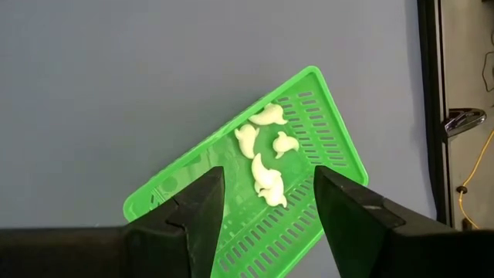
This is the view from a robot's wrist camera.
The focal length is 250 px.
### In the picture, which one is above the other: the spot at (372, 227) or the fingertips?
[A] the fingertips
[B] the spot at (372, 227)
A

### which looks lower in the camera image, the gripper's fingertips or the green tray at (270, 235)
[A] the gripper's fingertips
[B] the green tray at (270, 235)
B

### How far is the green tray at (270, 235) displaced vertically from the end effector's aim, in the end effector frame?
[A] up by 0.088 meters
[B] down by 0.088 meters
B

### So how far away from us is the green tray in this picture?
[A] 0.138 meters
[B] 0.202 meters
B

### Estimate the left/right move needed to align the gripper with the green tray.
right by 0.011 meters

